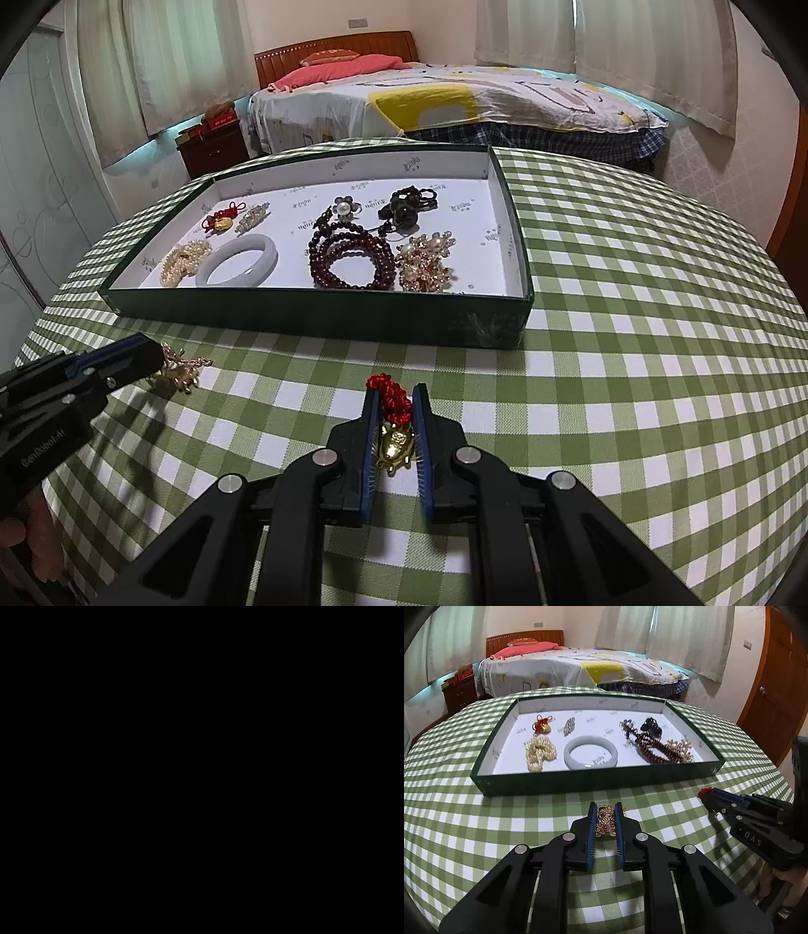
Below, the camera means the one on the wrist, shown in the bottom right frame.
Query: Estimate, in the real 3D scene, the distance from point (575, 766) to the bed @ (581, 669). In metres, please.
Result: Approx. 0.412 metres
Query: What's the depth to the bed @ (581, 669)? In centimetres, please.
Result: Approx. 43.2 centimetres
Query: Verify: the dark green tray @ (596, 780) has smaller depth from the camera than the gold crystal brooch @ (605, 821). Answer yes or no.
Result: No
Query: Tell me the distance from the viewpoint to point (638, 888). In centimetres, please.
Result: Approx. 9.9 centimetres
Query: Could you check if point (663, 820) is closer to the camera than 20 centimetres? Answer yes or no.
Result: Yes
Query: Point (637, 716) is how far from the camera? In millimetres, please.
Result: Approx. 310 millimetres
